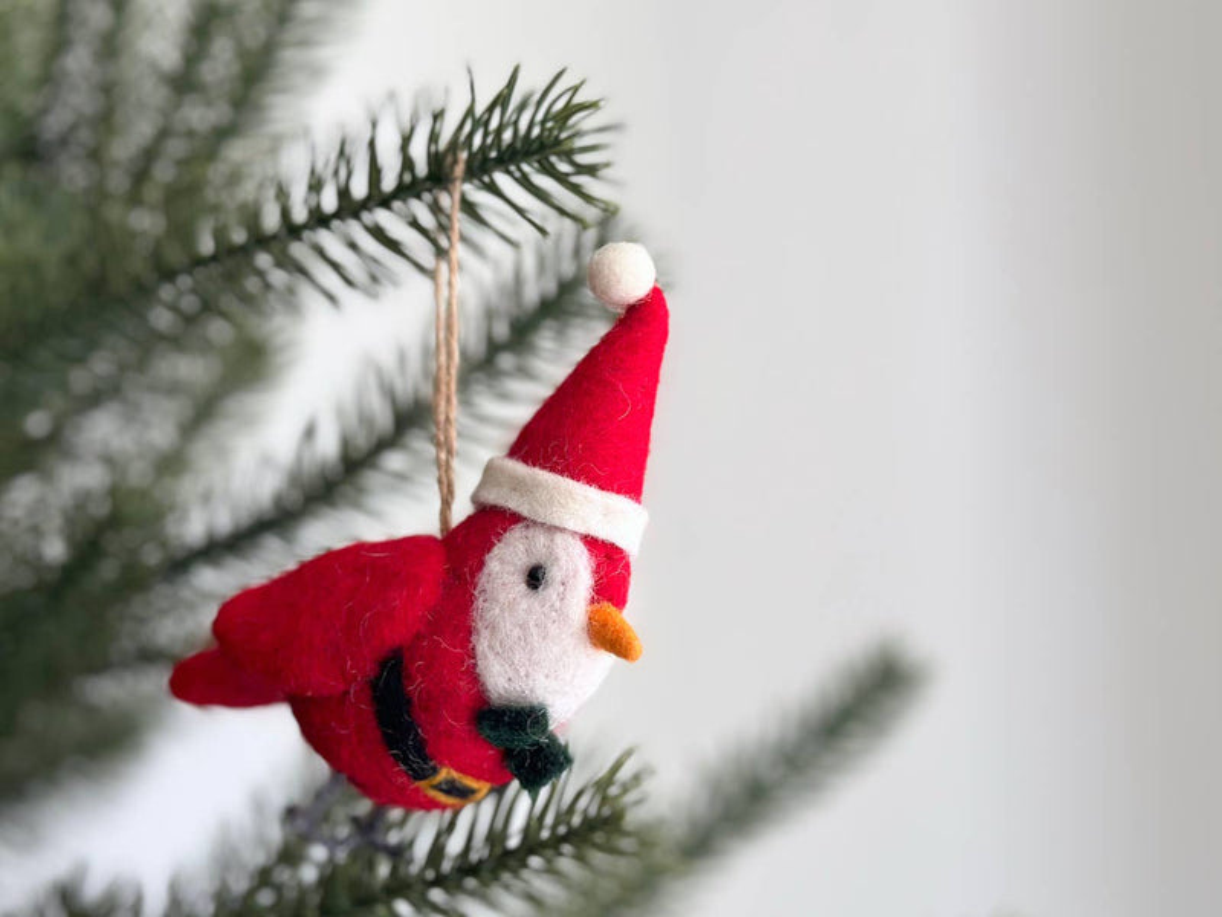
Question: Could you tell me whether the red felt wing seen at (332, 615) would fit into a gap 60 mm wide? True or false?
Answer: true

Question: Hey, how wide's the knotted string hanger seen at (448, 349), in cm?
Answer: Just about 0.4 cm.

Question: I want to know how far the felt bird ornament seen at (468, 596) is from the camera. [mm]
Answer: The felt bird ornament seen at (468, 596) sits about 359 mm away.

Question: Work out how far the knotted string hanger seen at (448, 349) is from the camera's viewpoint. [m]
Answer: The camera is 0.384 m from the knotted string hanger seen at (448, 349).

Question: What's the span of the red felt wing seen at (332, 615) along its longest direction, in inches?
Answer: I'd guess 1.7 in.

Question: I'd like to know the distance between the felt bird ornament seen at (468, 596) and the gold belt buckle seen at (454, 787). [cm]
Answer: Just about 3.8 cm.

